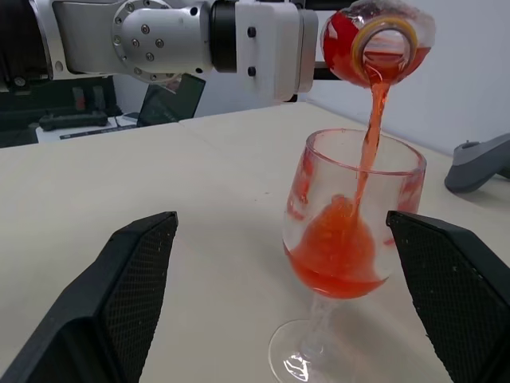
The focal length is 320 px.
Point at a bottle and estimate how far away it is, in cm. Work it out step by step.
Location: (376, 40)
Edge pixels: (322, 43), (433, 43)
Size in pixels = 433 - 322 = 111 px
True size ≈ 6.2 cm
Distance = focal length * true size / size in pixels = 320 * 6.2 / 111 = 17.9 cm
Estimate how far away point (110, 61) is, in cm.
23.2
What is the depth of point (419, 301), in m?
0.085
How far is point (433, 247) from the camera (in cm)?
7.9
